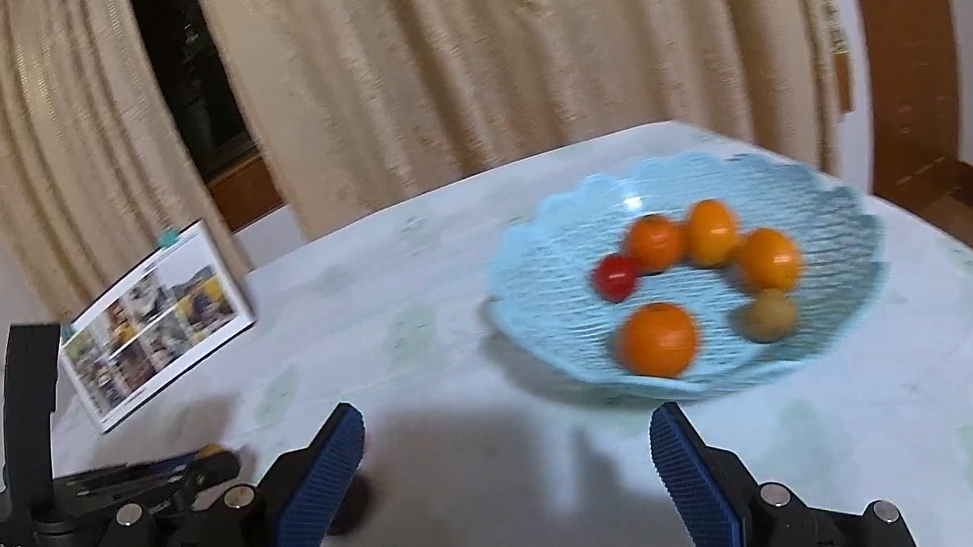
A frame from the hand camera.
check: width of the red tomato < 1.4 centimetres? (Y/N) -> N
distance from camera to the kiwi? Roughly is fine. Write numbers in words. -> eighteen centimetres
The red tomato at (x=615, y=277) is how far from the basket at (x=557, y=300)? Roughly is fine. Write numbers in words. -> four centimetres
